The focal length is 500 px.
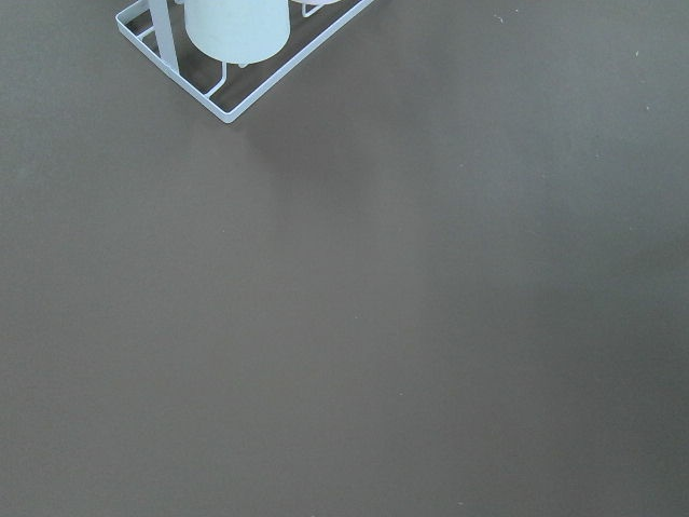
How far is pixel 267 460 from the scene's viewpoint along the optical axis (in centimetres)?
35.5

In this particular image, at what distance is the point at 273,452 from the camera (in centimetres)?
35.8

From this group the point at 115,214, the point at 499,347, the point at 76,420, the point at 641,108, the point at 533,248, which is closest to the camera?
the point at 76,420

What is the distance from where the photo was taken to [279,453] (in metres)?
0.36

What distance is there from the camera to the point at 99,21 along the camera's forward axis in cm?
42.9

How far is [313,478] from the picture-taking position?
1.175 ft

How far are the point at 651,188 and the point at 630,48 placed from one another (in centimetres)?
17.2

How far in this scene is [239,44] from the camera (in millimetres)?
339

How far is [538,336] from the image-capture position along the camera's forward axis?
0.43m

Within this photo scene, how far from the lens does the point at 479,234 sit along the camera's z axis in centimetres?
44.5

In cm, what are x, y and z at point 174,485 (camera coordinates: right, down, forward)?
(-11.5, 15.3, 33.9)

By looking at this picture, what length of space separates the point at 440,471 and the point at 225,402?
169 mm

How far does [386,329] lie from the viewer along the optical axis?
40.2cm

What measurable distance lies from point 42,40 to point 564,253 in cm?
48.5

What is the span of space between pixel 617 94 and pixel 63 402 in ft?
1.91

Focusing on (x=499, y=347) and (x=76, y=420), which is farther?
(x=499, y=347)

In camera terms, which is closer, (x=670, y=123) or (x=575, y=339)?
(x=575, y=339)

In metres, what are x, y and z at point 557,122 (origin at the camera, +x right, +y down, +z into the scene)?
(0.213, -0.136, 0.501)

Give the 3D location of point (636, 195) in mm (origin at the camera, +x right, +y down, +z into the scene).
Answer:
(289, -62, 495)

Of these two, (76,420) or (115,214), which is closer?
(76,420)

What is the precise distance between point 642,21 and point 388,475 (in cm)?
56.9

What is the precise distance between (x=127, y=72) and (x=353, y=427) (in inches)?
13.46

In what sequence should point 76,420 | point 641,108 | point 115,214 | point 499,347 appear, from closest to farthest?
1. point 76,420
2. point 115,214
3. point 499,347
4. point 641,108
